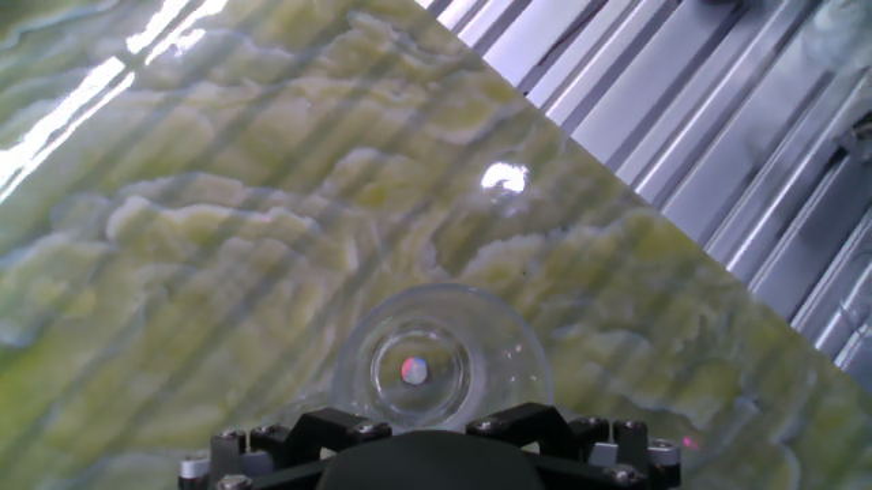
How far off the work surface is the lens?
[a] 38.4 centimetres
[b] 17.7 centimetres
[a]

